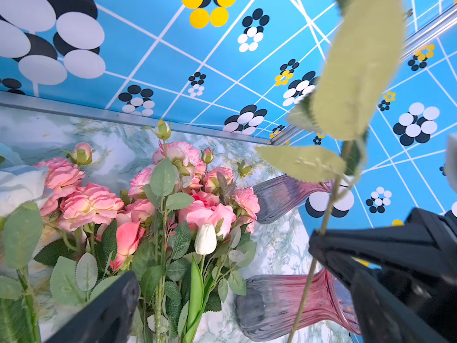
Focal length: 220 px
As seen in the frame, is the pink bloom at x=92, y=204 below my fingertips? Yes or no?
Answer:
No
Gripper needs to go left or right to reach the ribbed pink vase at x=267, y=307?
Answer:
right
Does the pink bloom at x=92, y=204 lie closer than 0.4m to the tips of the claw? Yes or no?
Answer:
Yes
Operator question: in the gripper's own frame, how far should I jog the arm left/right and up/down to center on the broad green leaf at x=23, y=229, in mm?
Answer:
left: 219, down: 70
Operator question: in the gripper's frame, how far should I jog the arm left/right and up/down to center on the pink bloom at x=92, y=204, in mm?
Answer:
left: 194, down: 91
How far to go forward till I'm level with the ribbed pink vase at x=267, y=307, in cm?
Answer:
16.7
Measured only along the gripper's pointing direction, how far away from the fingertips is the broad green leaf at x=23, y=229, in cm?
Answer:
10.4
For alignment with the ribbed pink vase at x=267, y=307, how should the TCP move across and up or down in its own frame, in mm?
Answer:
right: 48, down: 300
